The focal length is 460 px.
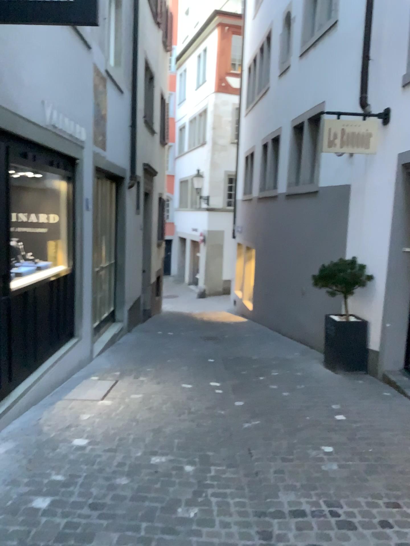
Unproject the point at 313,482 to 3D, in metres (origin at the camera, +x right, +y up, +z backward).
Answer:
(0.68, -1.33, -2.84)

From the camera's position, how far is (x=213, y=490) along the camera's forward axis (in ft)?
8.89

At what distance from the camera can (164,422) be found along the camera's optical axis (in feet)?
12.5

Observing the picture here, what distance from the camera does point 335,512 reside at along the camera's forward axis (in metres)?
2.51

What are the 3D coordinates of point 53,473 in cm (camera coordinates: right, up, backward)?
(-91, -125, -277)

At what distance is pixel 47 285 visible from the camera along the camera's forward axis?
4.44 m

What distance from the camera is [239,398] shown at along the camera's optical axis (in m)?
4.58

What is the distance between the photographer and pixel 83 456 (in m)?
3.03

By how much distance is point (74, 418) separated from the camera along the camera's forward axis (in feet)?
12.2

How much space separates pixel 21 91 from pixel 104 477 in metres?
2.88

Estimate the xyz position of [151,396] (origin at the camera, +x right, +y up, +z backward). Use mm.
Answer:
(-513, -1268, -4473)

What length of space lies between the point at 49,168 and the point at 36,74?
0.90 meters

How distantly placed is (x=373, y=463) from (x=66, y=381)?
3095 mm

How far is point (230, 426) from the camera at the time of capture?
380 cm

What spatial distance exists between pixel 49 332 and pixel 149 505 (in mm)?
2547

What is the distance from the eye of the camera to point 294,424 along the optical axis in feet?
12.7
